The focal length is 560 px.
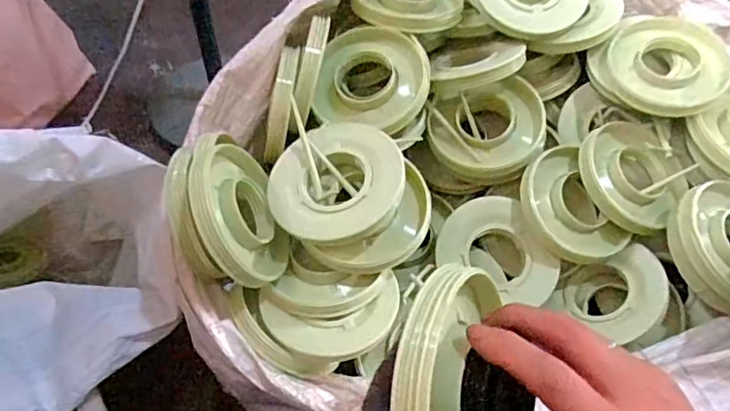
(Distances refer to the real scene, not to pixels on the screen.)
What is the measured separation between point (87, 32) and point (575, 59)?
1303 millimetres

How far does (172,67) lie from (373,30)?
0.930 metres

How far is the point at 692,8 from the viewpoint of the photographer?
26.69 inches

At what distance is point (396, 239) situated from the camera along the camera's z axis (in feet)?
1.782

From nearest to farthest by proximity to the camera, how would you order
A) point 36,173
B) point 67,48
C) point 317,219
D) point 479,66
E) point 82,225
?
point 317,219, point 36,173, point 479,66, point 82,225, point 67,48

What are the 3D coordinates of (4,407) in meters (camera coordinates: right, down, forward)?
(-0.386, 0.216, 0.594)

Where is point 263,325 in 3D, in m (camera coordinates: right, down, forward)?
(-0.093, 0.110, 0.512)

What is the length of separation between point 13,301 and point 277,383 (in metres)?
0.418

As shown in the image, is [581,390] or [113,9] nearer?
[581,390]

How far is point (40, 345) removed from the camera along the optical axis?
0.653 meters

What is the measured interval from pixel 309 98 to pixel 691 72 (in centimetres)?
44.1

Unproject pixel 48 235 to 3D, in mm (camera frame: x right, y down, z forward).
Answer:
(-561, 53, 985)

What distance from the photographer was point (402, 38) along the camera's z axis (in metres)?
0.596

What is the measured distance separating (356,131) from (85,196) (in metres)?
0.681

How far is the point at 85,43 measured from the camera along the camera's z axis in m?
1.482

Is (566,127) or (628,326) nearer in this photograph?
(628,326)

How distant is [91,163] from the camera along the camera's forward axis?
581mm

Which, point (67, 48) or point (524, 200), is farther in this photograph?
point (67, 48)

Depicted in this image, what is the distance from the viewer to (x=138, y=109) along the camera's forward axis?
4.291 feet

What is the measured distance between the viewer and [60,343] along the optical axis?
64.4 centimetres

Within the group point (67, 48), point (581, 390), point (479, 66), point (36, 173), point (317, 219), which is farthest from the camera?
point (67, 48)

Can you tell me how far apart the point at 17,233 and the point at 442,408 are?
3.000 feet

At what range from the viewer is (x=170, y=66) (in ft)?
4.508
